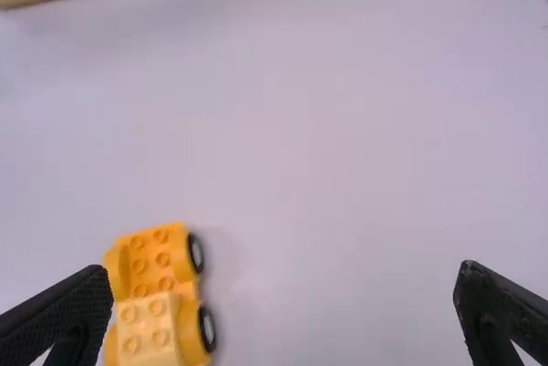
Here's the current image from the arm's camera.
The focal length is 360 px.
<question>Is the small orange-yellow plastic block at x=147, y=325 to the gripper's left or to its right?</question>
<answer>left</answer>
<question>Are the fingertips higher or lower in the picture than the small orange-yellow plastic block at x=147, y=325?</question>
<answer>higher</answer>
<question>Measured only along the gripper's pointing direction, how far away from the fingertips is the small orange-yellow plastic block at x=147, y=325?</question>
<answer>around 64 mm</answer>
